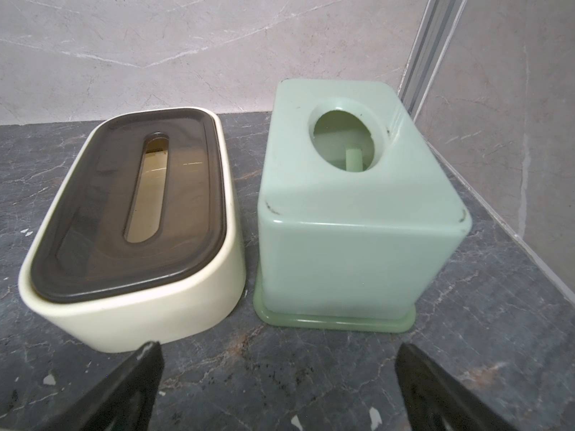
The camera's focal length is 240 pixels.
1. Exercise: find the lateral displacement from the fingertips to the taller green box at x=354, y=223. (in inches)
Around 1.3 inches right.
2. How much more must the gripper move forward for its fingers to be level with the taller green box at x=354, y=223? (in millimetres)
That'd be 39 millimetres.
